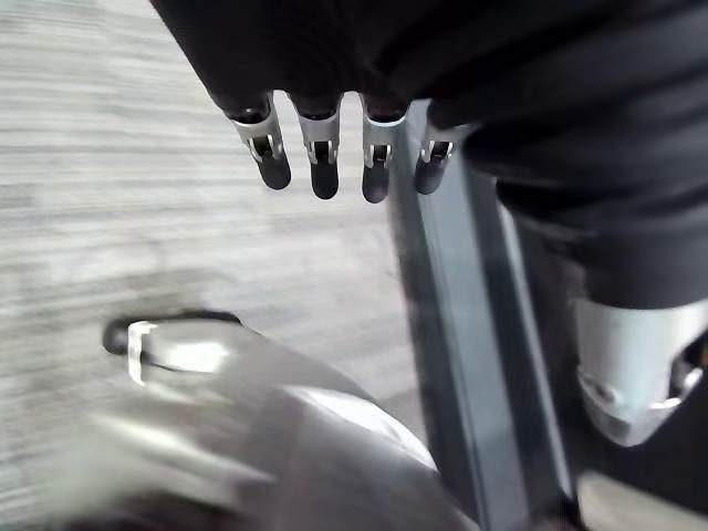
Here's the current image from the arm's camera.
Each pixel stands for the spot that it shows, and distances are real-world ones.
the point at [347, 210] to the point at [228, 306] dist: 27 centimeters
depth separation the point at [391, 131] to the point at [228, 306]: 40 centimeters
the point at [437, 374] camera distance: 69 centimeters
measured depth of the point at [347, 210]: 63 centimeters
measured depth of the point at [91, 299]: 46 centimeters
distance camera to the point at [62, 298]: 44 centimeters
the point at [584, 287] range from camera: 9 centimeters
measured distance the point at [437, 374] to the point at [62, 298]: 62 centimeters
